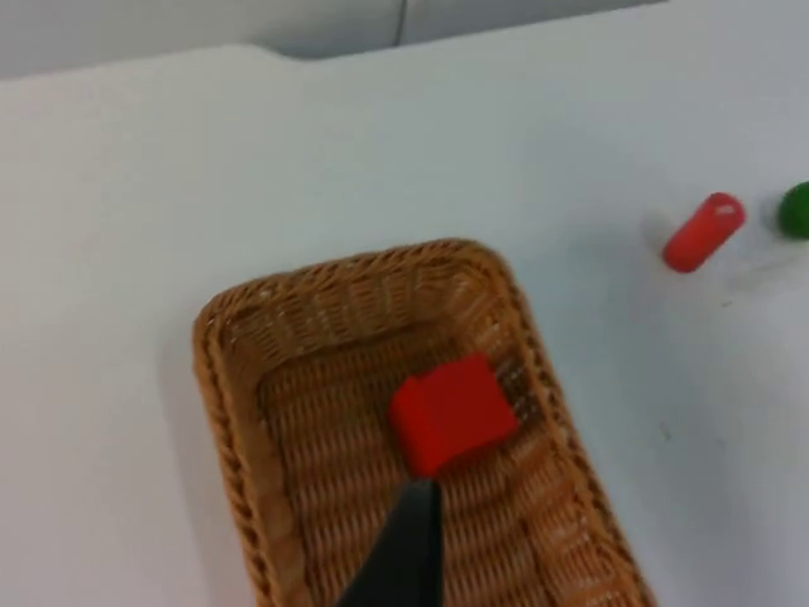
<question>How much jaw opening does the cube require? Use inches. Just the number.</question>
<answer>2.6</answer>
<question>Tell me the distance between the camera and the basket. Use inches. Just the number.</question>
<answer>17.7</answer>
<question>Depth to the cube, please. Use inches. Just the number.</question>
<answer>16.4</answer>
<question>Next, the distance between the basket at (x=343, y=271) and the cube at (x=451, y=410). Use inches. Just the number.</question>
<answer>4.1</answer>
